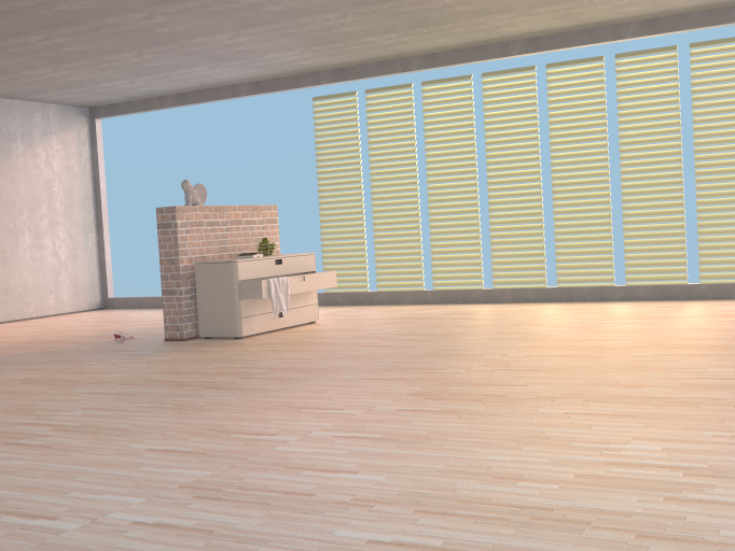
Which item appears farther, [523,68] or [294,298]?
[523,68]

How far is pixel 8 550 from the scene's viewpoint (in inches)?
98.1

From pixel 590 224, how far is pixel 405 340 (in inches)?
116

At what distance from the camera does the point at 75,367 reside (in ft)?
20.4

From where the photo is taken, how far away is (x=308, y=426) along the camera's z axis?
3870 mm

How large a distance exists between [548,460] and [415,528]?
786mm

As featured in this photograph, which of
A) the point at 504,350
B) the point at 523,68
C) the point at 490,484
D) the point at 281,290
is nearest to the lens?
the point at 490,484

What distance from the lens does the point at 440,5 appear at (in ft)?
24.2

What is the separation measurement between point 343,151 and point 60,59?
296 centimetres

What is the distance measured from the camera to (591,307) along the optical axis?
827 cm

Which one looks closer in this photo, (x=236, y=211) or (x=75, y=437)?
(x=75, y=437)

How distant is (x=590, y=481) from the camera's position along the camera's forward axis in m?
2.83

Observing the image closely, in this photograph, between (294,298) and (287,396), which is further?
(294,298)

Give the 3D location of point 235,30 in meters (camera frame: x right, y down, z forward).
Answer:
(-1.08, -2.00, 7.78)

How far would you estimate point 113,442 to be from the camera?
3.77m

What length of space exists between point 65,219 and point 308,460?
8.70 meters

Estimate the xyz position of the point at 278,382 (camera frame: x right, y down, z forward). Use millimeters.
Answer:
(-473, 570, 5075)

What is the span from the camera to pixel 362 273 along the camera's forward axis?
9.98 m

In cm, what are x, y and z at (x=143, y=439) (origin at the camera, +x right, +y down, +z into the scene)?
(-89, 66, 380)

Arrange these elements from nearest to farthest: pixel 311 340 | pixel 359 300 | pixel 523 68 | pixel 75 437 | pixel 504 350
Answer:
pixel 75 437 → pixel 504 350 → pixel 311 340 → pixel 523 68 → pixel 359 300

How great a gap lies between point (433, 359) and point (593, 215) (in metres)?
3.76

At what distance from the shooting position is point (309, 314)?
820 centimetres

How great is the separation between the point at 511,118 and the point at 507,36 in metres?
0.79
